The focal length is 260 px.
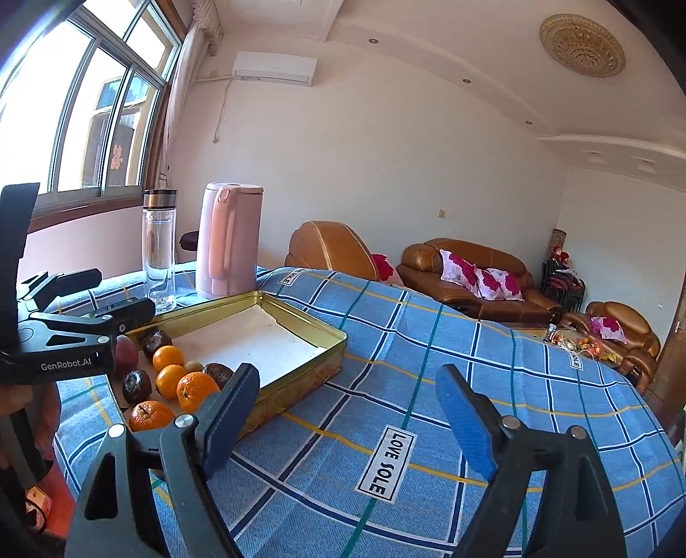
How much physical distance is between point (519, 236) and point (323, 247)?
3.214 metres

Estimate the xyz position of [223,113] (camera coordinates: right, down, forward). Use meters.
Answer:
(-1.169, -1.739, 1.862)

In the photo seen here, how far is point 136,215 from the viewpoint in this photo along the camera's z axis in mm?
1416

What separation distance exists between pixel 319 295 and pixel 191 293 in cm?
27.0

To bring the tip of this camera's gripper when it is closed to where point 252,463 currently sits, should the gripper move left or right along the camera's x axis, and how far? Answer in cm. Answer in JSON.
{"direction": "left", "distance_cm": 8.4}

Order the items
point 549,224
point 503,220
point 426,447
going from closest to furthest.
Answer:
point 426,447, point 503,220, point 549,224

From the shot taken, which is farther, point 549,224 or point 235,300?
point 549,224

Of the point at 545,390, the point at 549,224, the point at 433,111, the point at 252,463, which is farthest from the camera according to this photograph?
the point at 549,224

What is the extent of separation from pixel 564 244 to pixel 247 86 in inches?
193.20

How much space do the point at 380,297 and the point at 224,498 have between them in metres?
0.425

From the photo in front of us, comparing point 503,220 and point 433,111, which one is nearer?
point 433,111

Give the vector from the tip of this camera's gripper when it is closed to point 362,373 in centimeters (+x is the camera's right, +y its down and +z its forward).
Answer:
(2.1, 7.1, 22.7)

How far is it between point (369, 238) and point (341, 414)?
254.9cm

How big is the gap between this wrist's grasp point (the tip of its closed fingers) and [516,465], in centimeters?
9.1

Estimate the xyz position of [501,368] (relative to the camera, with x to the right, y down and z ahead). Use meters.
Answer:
(0.257, 0.121, 0.371)

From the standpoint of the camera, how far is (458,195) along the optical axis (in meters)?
2.751

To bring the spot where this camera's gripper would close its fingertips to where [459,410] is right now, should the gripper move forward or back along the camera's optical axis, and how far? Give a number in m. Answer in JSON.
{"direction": "back", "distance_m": 0.032}

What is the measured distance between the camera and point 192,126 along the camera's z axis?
1.822 m

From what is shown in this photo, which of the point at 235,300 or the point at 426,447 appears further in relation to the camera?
the point at 235,300

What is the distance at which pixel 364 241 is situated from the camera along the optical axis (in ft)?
8.857

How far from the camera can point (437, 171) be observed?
102.04 inches

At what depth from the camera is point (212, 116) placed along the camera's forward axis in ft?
6.051

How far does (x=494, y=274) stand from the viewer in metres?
2.589

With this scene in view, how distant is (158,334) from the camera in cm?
26.8

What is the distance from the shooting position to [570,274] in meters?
2.731

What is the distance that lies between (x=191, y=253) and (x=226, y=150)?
3.403 ft

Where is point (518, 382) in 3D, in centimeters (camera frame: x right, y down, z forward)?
(27.9, 14.1, 34.4)
